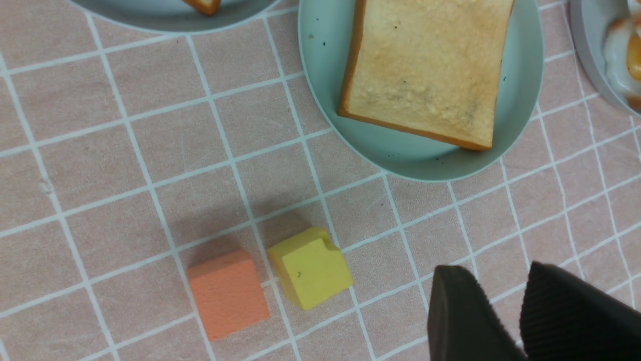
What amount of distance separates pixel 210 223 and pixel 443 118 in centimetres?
16.8

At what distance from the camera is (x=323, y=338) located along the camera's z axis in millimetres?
298

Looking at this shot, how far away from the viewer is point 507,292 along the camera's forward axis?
13.66 inches

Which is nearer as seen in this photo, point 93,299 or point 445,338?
point 445,338

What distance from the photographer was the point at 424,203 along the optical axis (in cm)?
32.4

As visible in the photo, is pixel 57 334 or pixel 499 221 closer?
pixel 57 334

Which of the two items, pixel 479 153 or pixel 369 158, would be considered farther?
pixel 479 153

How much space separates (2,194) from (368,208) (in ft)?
0.696

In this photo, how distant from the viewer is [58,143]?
0.813 ft

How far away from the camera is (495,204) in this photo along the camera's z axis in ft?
1.129

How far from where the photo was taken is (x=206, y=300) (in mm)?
239

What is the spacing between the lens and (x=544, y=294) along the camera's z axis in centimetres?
10.8

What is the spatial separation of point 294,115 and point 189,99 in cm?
6.5

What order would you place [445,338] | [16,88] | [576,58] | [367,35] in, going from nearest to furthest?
1. [445,338]
2. [16,88]
3. [367,35]
4. [576,58]

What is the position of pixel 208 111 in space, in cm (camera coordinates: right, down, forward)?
(-7.0, -4.5, 27.4)

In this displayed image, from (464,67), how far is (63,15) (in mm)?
248

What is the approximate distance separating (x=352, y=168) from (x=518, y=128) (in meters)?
0.127

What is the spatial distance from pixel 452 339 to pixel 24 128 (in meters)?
0.248

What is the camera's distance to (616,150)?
15.17 inches

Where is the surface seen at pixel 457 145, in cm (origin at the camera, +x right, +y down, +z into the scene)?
(9.6, -2.9, 32.3)

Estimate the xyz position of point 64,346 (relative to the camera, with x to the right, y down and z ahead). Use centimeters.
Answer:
(-14.2, 8.8, 24.8)

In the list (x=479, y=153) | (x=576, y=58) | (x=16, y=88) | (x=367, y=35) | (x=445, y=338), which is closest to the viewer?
(x=445, y=338)

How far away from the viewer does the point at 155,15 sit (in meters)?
0.261
